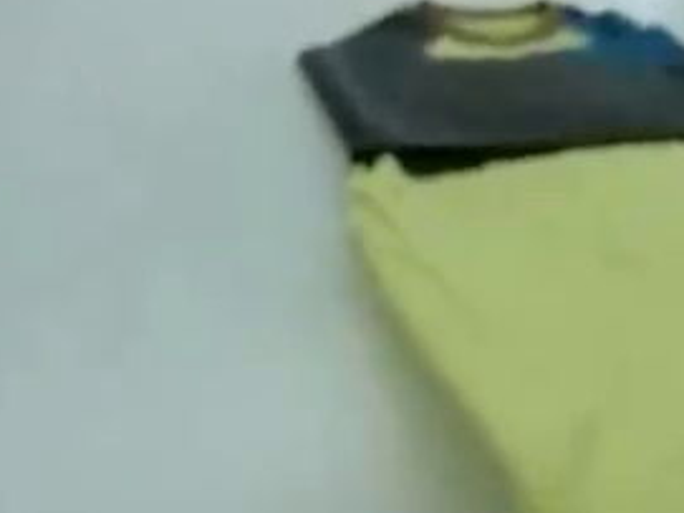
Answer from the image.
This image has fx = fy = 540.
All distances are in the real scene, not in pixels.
Point (x=107, y=420) and point (x=382, y=418) are 13 cm apart.
The picture puts point (x=445, y=157) at a depth of 29 cm.
Point (x=480, y=238) is at a depth of 25 cm.
The nearer to the camera, of point (x=490, y=44) and point (x=612, y=92), is point (x=612, y=92).
The camera sees point (x=107, y=420) at a depth of 23 cm.
distance from point (x=480, y=238) to point (x=612, y=92) is roughly 18 cm
